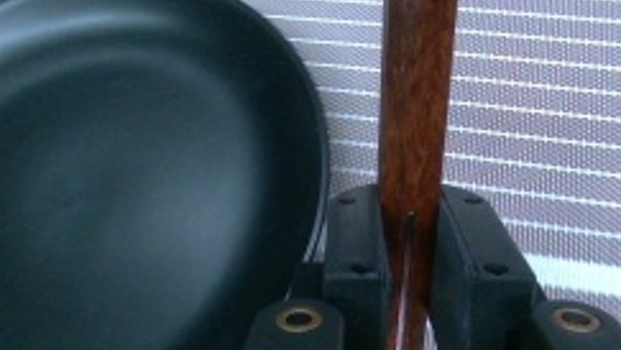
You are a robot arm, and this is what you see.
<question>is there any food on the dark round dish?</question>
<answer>no, it's empty</answer>
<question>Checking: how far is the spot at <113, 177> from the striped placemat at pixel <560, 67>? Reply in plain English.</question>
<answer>Straight-line distance, the spot at <113, 177> to the striped placemat at pixel <560, 67>: 195 mm.</answer>
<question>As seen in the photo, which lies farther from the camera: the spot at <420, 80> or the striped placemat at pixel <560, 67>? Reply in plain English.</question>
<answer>In this photo, of the spot at <420, 80> and the striped placemat at pixel <560, 67>, the more distant one is the striped placemat at pixel <560, 67>.</answer>
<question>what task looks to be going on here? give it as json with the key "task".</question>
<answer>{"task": "gripping a brown wooden stick-like utensil next to a plate, maybe to set the table"}</answer>
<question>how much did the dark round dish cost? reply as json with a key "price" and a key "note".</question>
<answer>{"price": null, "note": "can't tell the price from a photo"}</answer>
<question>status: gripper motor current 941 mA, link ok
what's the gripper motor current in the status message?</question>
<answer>941 mA</answer>
